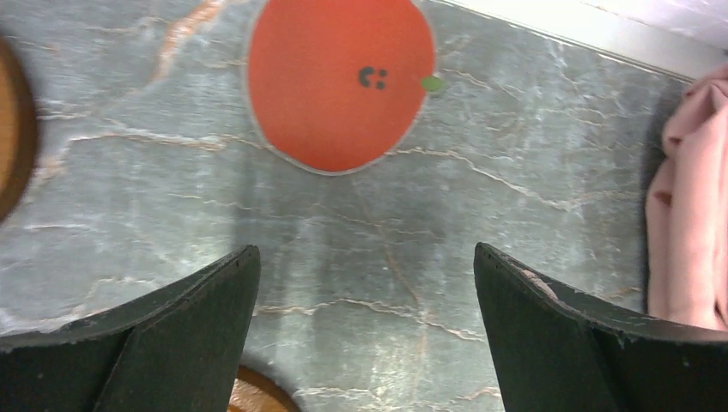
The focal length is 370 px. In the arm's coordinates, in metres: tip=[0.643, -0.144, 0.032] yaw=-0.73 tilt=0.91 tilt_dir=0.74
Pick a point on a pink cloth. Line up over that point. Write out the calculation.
Pink cloth: pixel (686, 206)
Spot straight below the gripper: (361, 250)
Offset right in the picture: about 0.124 m
Offset up in the picture: about 0.017 m
Picture right, in the arm's axes = (cos(yaw), sin(yaw)) = (cos(-0.73), sin(-0.73)) = (0.745, -0.667)
Picture up, in the arm's axes = (-sin(yaw), cos(yaw)) = (0.667, 0.745)
Move = offset right * picture right + offset up * picture up = 0.124 * (0.745, -0.667) + 0.017 * (0.667, 0.745) = (0.104, -0.070) m
New position = tip + move = (0.643, -0.144) + (0.104, -0.070) = (0.747, -0.214) m
Length of the move = sqrt(0.104^2 + (-0.070)^2) = 0.125 m
Already lined up (within 0.02 m)? 0.125 >= 0.02, so no
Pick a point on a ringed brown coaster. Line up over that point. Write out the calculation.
Ringed brown coaster: pixel (19, 124)
Spot straight below the gripper: (361, 250)
Offset right in the picture: about -0.126 m
Offset up in the picture: about 0.049 m
Picture right, in the arm's axes = (cos(yaw), sin(yaw)) = (cos(-0.73), sin(-0.73)) = (0.745, -0.667)
Picture up, in the arm's axes = (-sin(yaw), cos(yaw)) = (0.667, 0.745)
Move = offset right * picture right + offset up * picture up = -0.126 * (0.745, -0.667) + 0.049 * (0.667, 0.745) = (-0.061, 0.121) m
New position = tip + move = (0.643, -0.144) + (-0.061, 0.121) = (0.582, -0.023) m
Length of the move = sqrt((-0.061)^2 + 0.121^2) = 0.136 m
Already lined up (within 0.02 m)? 0.136 >= 0.02, so no
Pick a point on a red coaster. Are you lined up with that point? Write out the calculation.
Red coaster: pixel (342, 55)
Spot straight below the gripper: (361, 250)
Offset right in the picture: about -0.009 m
Offset up in the picture: about 0.083 m
Picture right, in the arm's axes = (cos(yaw), sin(yaw)) = (cos(-0.73), sin(-0.73)) = (0.745, -0.667)
Picture up, in the arm's axes = (-sin(yaw), cos(yaw)) = (0.667, 0.745)
Move = offset right * picture right + offset up * picture up = -0.009 * (0.745, -0.667) + 0.083 * (0.667, 0.745) = (0.049, 0.068) m
New position = tip + move = (0.643, -0.144) + (0.049, 0.068) = (0.692, -0.076) m
Length of the move = sqrt(0.049^2 + 0.068^2) = 0.084 m
Lined up (within 0.02 m)? 0.084 >= 0.02, so no
